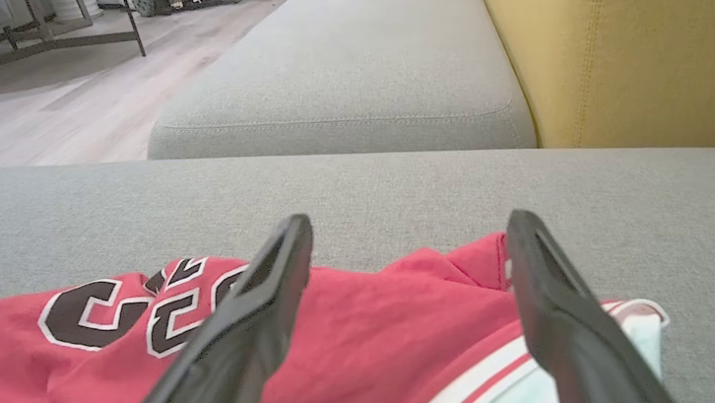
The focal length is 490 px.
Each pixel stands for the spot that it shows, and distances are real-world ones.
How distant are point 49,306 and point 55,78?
2.29m

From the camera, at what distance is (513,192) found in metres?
0.38

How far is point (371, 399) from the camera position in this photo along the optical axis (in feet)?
0.65

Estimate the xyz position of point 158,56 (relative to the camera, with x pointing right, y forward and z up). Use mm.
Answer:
(-919, 2314, 671)

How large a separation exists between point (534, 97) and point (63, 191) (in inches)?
23.51

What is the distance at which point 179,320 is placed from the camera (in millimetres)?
221

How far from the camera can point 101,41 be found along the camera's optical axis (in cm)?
237.4

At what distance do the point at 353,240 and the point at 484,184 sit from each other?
127mm

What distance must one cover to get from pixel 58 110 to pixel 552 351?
2067 mm

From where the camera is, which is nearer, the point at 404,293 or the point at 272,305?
the point at 272,305

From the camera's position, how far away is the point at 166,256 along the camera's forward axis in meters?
0.36

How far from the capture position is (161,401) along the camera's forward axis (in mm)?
68

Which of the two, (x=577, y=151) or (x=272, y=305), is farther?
(x=577, y=151)

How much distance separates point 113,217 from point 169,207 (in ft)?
0.15

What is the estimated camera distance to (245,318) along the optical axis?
8.2 cm

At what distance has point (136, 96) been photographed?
6.070 ft

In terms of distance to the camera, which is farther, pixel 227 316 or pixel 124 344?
pixel 124 344

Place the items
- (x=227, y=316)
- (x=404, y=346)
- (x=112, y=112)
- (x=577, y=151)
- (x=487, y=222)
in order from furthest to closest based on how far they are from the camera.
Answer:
1. (x=112, y=112)
2. (x=577, y=151)
3. (x=487, y=222)
4. (x=404, y=346)
5. (x=227, y=316)

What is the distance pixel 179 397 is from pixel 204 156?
2.150 ft

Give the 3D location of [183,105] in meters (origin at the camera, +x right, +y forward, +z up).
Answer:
(-0.251, 0.725, 0.139)

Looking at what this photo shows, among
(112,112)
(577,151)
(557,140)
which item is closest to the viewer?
(577,151)

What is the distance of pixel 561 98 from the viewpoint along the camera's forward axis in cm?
59.0

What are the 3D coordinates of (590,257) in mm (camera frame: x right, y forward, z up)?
(151, 304, -37)
